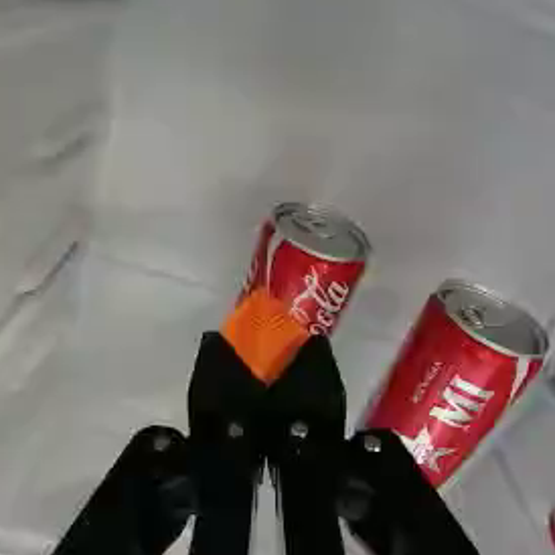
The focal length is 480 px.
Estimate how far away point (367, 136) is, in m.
0.317
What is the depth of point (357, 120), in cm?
31.2
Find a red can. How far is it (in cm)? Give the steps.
Location: (312, 254)
Opposite edges: (260, 239), (353, 288)
Size in pixels = sqrt((353 - 260)^2 + (288 - 239)^2) = 105 px
Actual size ≈ 5.2 cm
Depth = focal length * actual size / size in pixels = 480 * 5.2 / 105 = 23.8 cm
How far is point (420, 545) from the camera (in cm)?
9.9
